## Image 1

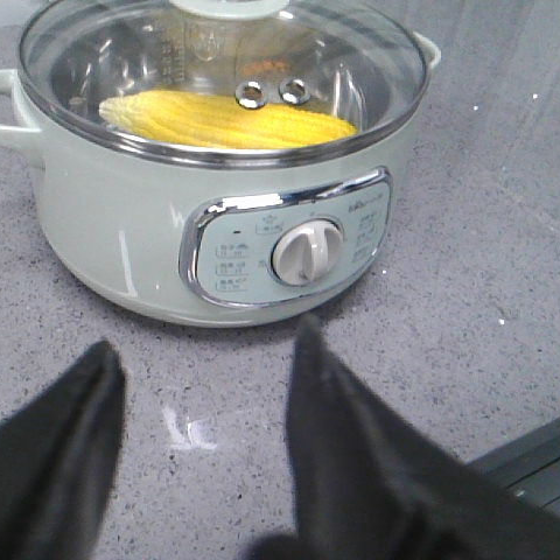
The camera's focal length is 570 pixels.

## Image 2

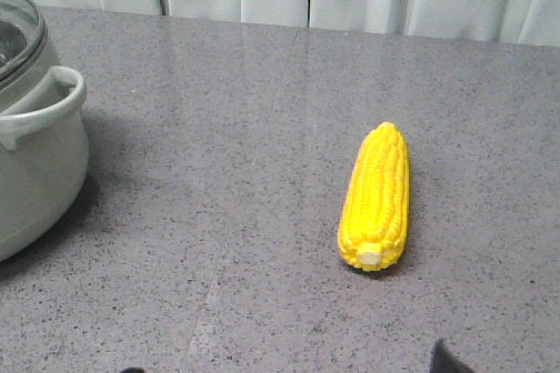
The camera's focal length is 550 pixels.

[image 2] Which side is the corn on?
right
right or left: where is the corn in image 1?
left
